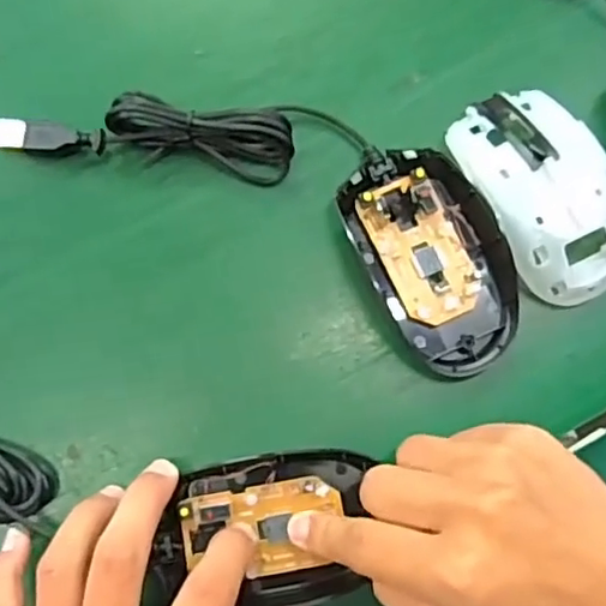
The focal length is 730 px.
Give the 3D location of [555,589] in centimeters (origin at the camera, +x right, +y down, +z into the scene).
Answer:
(8.5, 9.7, 24.5)

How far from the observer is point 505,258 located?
12.79 inches

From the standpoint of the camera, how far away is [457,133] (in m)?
0.342

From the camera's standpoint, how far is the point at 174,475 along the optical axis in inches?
11.61

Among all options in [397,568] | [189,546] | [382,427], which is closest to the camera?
[397,568]

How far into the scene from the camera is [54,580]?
0.264m

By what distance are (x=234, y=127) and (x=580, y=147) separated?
155mm

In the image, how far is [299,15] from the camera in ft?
1.185

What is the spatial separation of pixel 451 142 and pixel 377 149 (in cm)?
3.5

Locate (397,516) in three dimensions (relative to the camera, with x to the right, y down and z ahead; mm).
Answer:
(34, 77, 263)

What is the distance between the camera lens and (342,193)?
33.1 cm

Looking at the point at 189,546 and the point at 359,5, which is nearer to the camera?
the point at 189,546

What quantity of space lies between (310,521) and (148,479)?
0.067 metres

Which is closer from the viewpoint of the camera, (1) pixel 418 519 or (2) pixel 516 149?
(1) pixel 418 519

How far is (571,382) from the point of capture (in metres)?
0.334

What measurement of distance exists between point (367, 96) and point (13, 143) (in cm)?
16.5

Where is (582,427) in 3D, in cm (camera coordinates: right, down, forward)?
(12.6, 5.6, 32.8)

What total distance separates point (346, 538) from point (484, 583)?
55 millimetres

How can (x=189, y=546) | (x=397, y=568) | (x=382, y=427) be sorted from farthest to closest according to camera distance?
(x=382, y=427) → (x=189, y=546) → (x=397, y=568)

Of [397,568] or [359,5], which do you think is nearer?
[397,568]

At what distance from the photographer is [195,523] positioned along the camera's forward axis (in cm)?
30.3

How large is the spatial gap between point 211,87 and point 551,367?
0.673 ft

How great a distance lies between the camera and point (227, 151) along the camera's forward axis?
0.333 meters
